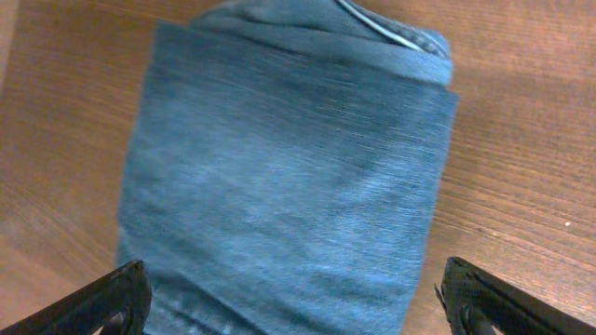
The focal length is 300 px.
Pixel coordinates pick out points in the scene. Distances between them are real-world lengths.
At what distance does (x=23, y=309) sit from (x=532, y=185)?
50.3cm

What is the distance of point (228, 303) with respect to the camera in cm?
19.6

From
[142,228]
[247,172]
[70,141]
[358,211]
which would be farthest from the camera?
[70,141]

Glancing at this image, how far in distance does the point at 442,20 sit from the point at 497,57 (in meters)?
0.043

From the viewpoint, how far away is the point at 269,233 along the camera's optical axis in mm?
185

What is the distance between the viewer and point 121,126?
0.297 meters

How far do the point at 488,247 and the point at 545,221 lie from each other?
0.115 ft

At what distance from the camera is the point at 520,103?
0.607ft

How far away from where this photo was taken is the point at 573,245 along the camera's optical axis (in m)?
0.174

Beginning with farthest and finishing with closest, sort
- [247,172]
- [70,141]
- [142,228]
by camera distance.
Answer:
[70,141], [142,228], [247,172]

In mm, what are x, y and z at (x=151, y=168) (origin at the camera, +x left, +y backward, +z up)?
(106, -217, 0)

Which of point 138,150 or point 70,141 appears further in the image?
point 70,141

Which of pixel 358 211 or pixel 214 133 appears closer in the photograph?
pixel 358 211

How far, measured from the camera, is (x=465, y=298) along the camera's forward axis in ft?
0.271

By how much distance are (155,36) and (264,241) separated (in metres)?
0.170

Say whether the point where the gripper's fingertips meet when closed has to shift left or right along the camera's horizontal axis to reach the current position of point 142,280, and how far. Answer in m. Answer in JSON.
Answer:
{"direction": "left", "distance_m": 0.047}

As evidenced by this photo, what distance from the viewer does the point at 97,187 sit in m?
0.306

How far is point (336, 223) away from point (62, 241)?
31.8 centimetres

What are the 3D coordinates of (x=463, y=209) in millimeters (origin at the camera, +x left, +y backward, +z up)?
(-106, -194, -27)

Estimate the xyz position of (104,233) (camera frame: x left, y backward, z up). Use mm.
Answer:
(195, -301, -65)

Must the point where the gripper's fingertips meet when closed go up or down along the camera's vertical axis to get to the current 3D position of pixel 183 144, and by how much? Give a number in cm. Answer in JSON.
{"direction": "up", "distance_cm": 5.0}

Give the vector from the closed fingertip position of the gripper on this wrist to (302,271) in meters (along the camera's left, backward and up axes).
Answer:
(-0.003, -0.082, -0.027)

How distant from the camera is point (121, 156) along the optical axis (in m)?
0.296

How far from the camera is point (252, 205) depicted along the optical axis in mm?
189

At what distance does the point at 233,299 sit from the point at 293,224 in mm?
66

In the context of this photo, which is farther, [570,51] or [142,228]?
[142,228]

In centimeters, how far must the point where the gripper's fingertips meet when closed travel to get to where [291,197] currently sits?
8.6
